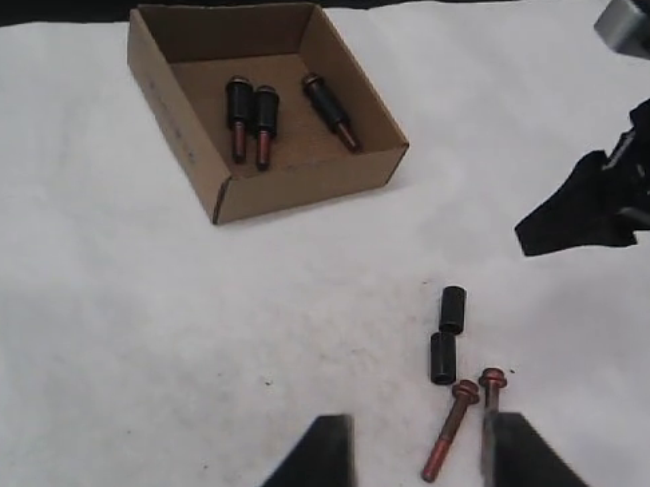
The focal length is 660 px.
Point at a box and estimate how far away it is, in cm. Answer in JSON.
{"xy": [186, 48], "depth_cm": 50.3}
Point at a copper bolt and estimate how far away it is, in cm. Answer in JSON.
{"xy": [464, 390], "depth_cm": 45.1}
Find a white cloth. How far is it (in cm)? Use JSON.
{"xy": [167, 348], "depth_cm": 39.4}
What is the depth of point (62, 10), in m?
0.50
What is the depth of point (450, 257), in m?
0.52
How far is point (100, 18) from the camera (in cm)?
51.3
